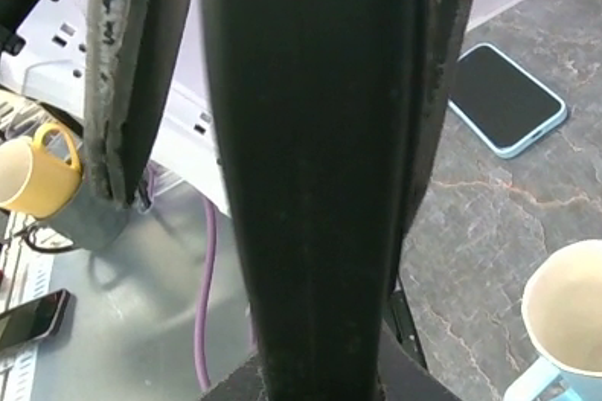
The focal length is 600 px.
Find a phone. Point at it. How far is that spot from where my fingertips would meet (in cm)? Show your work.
Where the fingertips would meet: pixel (330, 318), depth ≈ 14.9 cm
Phone: pixel (499, 99), depth ≈ 58.3 cm
Ahead = object depth - fingertip depth = 58.3 - 14.9 = 43.4 cm
Right of the fingertips ≈ 15.9 cm
Down from the fingertips ≈ -15.3 cm
Straight-line distance = √(ahead² + right² + down²) = √(43.4² + 15.9² + (-15.3)²) = 48.7 cm
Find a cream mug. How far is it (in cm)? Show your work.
Location: (28, 180)
Opposite edges: (15, 139), (50, 213)
Size in the image = √((50 - 15)² + (213 - 139)²) = 82 px
Actual size ≈ 9.8 cm
Distance = focal length × actual size / size in the image = 600 × 9.8 / 82 = 71.7 cm
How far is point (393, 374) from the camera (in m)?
0.10
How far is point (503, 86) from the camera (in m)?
0.59
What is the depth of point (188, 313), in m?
0.65
